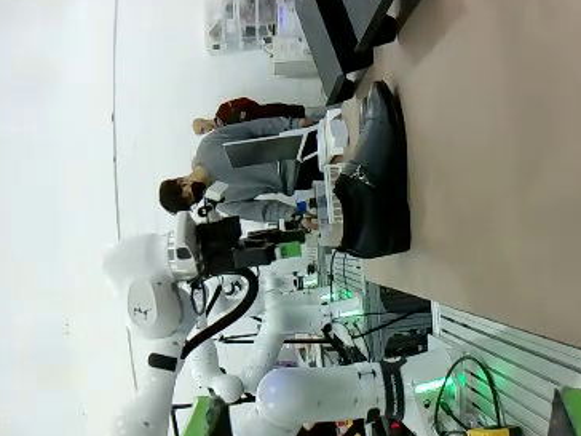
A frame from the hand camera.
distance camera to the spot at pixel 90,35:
483.0 centimeters
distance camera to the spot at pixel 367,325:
210.6 centimeters
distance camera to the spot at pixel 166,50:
496.1 centimeters
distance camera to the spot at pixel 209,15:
498.7 centimeters
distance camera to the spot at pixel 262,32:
487.8 centimeters
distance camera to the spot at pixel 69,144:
476.2 centimeters
